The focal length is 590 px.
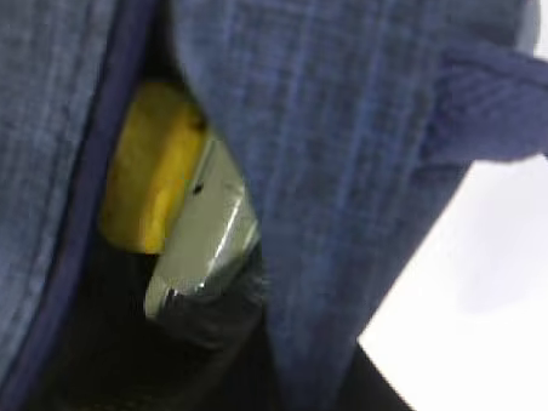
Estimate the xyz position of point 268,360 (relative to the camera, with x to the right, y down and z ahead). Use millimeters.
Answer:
(-1, 24, 93)

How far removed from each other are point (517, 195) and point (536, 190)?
1.0 cm

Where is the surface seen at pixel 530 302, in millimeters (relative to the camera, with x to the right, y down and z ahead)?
(136, 52, 311)

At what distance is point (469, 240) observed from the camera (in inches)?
12.22

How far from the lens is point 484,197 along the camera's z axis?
30.9 centimetres

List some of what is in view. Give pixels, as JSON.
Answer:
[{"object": "pale green lunch box", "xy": [198, 251]}, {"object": "yellow lemon", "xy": [149, 183]}]

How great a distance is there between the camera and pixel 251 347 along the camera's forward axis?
98mm

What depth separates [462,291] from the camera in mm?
312

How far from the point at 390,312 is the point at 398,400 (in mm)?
238

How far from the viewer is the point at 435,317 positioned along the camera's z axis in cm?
31.3

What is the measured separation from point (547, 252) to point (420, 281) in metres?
0.07

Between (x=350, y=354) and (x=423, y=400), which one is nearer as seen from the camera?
(x=350, y=354)

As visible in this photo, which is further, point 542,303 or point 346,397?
point 542,303

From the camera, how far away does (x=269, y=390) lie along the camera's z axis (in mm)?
85

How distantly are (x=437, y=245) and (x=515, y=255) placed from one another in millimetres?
42

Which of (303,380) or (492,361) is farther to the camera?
(492,361)

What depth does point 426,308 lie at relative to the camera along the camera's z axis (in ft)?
1.03

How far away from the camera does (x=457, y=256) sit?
0.31 meters
